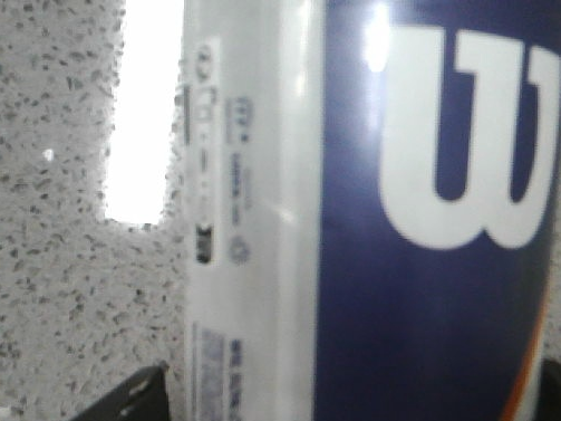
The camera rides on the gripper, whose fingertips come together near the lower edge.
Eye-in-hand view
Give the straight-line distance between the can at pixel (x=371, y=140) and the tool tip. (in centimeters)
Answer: 6.4
